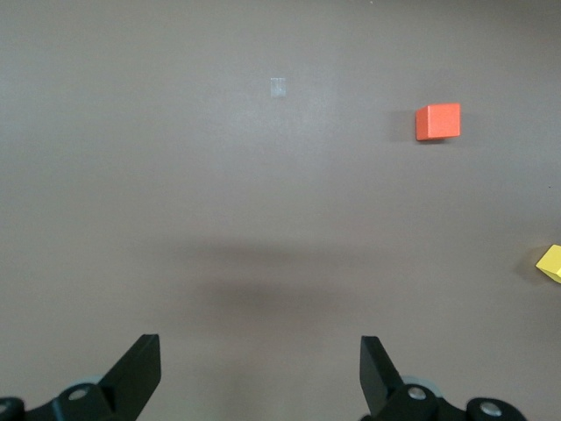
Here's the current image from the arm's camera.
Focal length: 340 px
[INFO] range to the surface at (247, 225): 58 centimetres
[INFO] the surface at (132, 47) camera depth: 54 centimetres
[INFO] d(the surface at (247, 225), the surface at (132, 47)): 34 centimetres
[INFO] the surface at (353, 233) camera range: 58 centimetres
